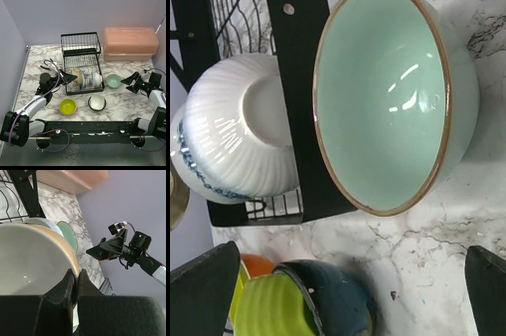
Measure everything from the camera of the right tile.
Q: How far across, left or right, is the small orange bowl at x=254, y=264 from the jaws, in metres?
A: Around 0.134 metres to the left.
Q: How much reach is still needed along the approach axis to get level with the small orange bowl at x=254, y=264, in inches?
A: 7.1 inches from the fingertips.
